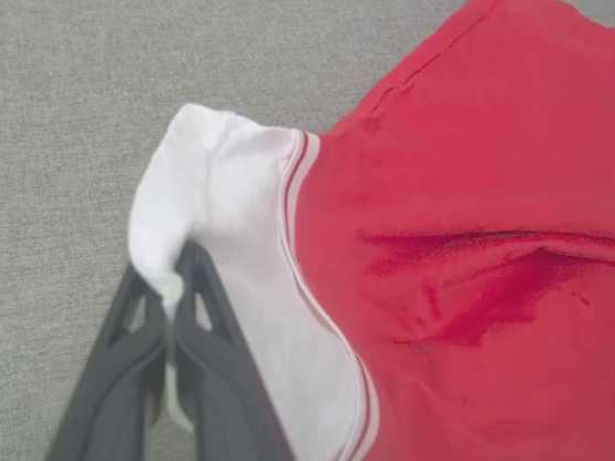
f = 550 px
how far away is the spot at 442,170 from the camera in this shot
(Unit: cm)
29.7 cm

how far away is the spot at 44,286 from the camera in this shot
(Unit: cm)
20.2 cm

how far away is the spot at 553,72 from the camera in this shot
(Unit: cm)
37.5 cm

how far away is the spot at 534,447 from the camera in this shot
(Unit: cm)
23.2 cm

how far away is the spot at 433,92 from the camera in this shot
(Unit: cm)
32.5 cm

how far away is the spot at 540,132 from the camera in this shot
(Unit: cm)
33.7 cm

